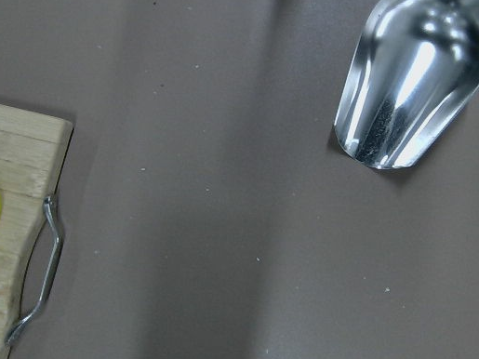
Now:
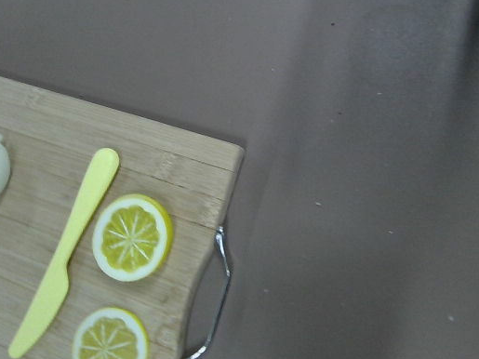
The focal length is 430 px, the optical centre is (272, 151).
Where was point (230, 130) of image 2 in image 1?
[59, 105]
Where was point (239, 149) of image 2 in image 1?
[65, 122]
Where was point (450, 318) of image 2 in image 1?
[258, 260]
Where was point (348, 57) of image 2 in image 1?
[169, 33]
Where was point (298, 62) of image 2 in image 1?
[123, 39]
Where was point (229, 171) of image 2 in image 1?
[54, 144]
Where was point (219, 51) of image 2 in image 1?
[46, 29]
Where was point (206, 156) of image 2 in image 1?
[31, 130]
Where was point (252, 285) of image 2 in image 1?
[84, 248]
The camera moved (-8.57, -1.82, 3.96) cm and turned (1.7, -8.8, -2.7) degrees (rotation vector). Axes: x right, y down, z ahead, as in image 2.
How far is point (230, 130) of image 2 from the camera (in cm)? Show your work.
In image 1: (59, 105)
Lens distortion: small
With the camera's turn undone = (59, 105) rotated by (-1.7, 8.8, 2.7) degrees = (138, 112)
Parallax in x = 138 − 230 = -92 px
Pixels from centre = 138 − 272 = -134 px
Depth = (focal length × move right − pixels from centre × move ahead) ÷ parallax = (430 × (-8.57) − (-134) × 3.96) ÷ (-92) = (-3685.1 − (-530.64)) ÷ (-92) = -3154.46 ÷ (-92) = 34.3 cm
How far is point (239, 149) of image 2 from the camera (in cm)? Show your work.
In image 1: (65, 122)
Lens distortion: small
With the camera's turn undone = (65, 122) rotated by (-1.7, 8.8, 2.7) degrees = (143, 128)
Parallax in x = 143 − 239 = -96 px
Pixels from centre = 143 − 272 = -129 px
Depth = (focal length × move right − pixels from centre × move ahead) ÷ parallax = (430 × (-8.57) − (-129) × 3.96) ÷ (-96) = (-3685.1 − (-510.84)) ÷ (-96) = -3174.26 ÷ (-96) = 33.1 cm
